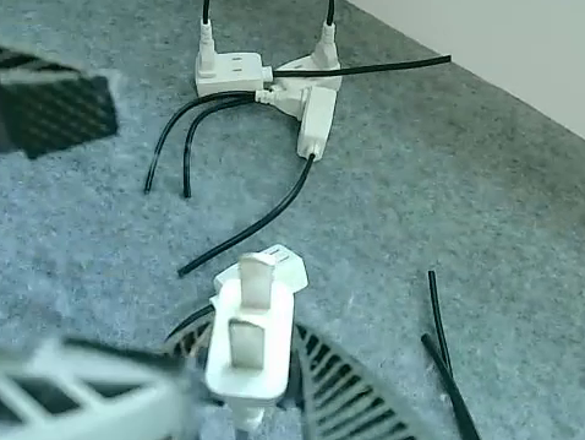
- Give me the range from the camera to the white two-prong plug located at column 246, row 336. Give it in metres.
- 0.105 m
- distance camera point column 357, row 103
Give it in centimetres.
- 43.9 cm
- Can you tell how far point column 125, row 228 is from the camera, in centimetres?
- 34.3 cm
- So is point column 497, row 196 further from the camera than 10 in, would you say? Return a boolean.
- true
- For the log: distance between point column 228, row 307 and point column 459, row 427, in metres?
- 0.242 m
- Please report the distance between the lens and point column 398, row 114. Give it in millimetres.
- 440 mm
